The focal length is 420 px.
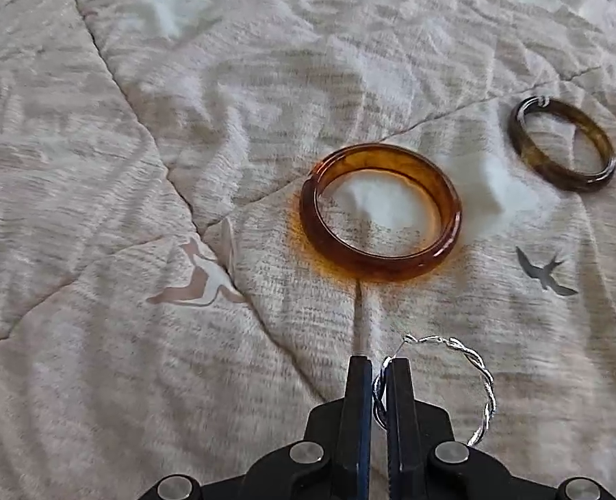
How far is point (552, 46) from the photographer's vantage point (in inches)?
11.08

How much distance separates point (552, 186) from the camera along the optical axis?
20.3 centimetres

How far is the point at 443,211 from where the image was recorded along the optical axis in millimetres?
192

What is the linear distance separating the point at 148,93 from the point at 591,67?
33.7cm

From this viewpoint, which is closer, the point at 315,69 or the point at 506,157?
the point at 506,157

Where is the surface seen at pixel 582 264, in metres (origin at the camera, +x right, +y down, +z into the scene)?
(0.134, 0.007, 0.176)

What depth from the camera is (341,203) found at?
0.196 m

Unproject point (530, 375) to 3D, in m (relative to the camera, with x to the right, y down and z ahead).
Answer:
(0.092, 0.053, 0.153)

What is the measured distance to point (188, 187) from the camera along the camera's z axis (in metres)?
0.202

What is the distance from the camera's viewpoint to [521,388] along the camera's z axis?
151 mm

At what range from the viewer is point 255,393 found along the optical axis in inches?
6.05

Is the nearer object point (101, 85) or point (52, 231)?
point (52, 231)

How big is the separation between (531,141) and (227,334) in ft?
0.632

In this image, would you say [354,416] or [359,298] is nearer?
[354,416]

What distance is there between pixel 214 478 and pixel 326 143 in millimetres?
167

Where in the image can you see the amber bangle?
(381,221)

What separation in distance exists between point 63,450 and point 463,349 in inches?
6.85

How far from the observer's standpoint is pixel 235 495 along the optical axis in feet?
0.224

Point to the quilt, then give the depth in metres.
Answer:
(95,206), 0.189 metres
